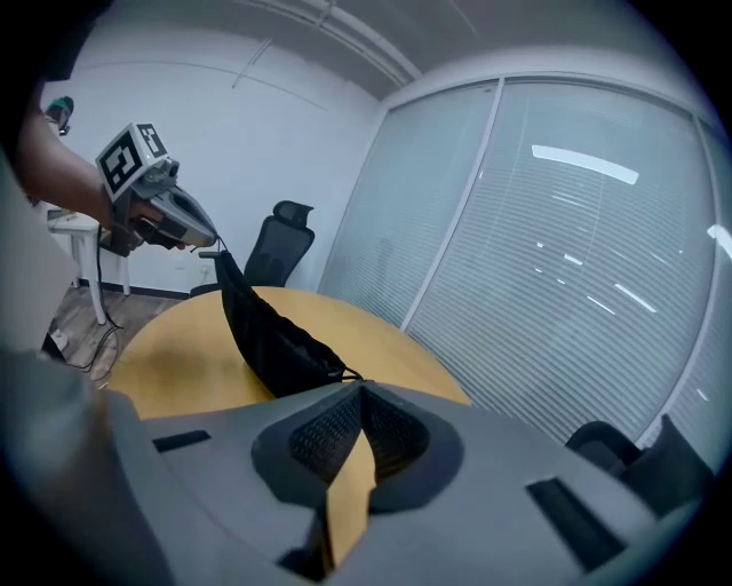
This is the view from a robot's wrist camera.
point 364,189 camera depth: 128.2 cm
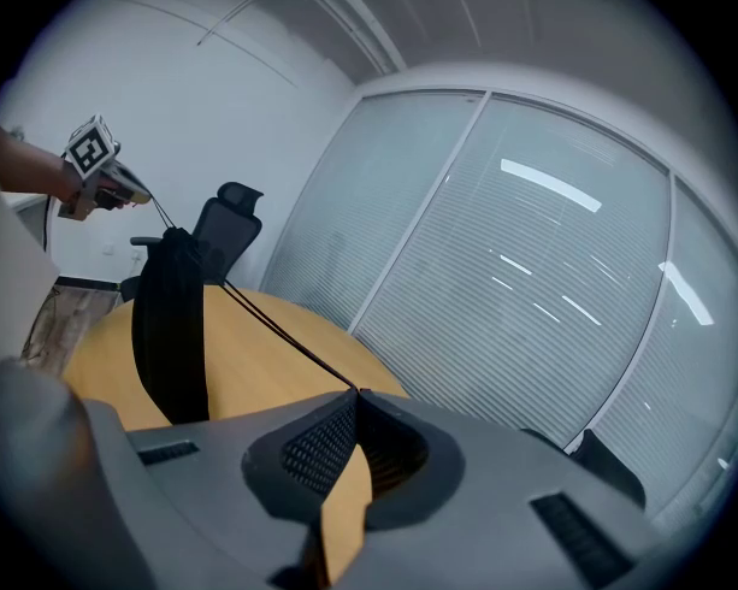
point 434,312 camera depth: 71.8 cm
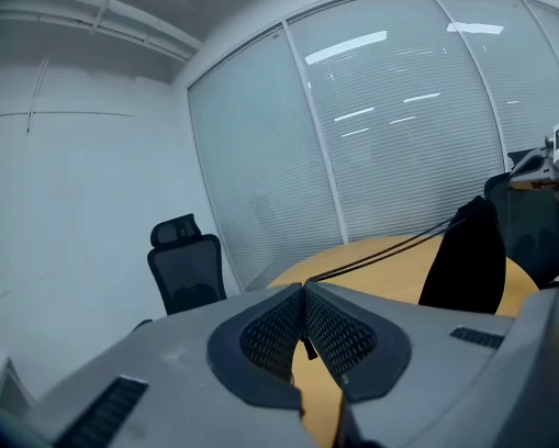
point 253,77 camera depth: 90.1 cm
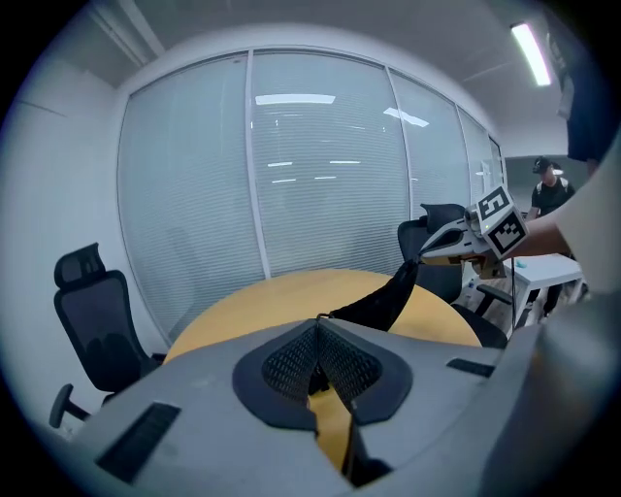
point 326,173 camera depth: 80.5 cm
